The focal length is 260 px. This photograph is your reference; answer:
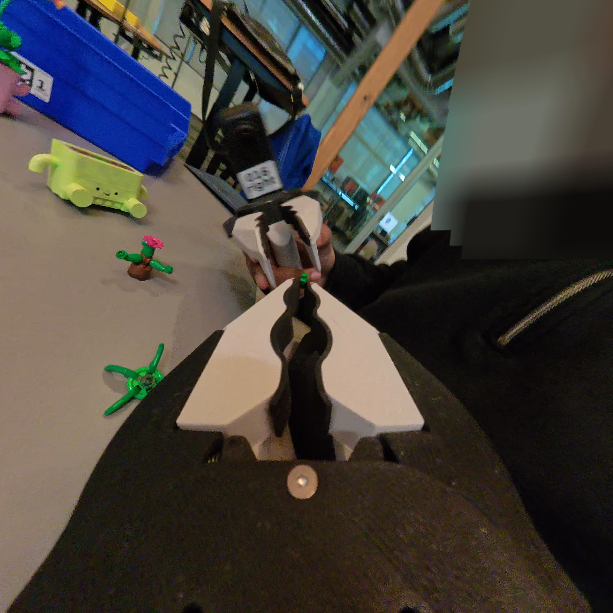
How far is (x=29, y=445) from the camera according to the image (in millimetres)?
109

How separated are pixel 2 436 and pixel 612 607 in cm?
27.5

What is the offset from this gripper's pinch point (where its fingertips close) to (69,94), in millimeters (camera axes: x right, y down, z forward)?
(-285, -242, 157)

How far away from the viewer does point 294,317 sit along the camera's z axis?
0.372m

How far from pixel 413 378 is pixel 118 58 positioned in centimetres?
65.8

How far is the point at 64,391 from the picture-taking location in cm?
13.1

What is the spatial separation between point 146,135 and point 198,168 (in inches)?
56.28

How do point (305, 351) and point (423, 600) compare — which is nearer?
point (423, 600)

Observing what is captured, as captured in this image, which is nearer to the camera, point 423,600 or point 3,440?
point 423,600

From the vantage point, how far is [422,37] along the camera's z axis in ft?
9.867

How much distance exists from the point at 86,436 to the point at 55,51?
0.418m

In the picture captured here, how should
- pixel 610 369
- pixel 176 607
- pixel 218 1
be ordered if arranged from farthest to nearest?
1. pixel 218 1
2. pixel 610 369
3. pixel 176 607

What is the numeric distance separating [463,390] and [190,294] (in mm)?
249

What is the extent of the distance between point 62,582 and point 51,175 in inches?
11.98

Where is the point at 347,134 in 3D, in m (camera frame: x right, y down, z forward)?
(0.392, -1.656, 2.478)

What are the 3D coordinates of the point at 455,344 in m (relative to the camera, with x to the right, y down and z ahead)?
(0.127, 0.032, 0.219)

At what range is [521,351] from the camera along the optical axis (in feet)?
0.596

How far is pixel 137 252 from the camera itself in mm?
245

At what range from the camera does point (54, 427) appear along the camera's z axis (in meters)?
0.119

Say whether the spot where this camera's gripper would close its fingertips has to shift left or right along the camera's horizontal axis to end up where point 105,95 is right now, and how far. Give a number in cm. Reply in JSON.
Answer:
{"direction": "left", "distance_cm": 24.7}

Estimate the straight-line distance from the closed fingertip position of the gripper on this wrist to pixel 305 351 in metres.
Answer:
0.151

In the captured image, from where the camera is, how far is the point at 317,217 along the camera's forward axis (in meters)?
0.183

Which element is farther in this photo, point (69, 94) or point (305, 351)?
point (69, 94)

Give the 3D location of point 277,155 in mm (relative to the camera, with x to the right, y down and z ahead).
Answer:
(-203, -1047, 1786)

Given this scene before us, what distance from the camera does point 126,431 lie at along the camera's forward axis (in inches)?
2.45

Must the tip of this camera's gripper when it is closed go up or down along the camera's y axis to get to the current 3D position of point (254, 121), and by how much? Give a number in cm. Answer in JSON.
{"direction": "up", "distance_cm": 15.6}

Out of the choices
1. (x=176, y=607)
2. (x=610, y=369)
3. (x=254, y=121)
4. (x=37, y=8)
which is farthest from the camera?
(x=37, y=8)
